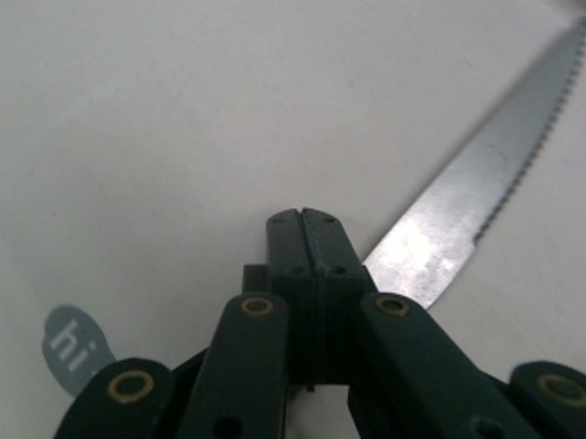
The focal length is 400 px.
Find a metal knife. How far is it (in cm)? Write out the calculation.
Position in the image: (416, 260)
Edge pixels: (467, 140), (517, 183)
Size in the image = sqrt((517 - 467)^2 + (183 - 140)^2) = 66 px
True size ≈ 1.8 cm
Depth = focal length * true size / size in the image = 400 * 1.8 / 66 = 10.9 cm
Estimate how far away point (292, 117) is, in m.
0.12
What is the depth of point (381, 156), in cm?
11.4
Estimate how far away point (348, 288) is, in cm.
7.8
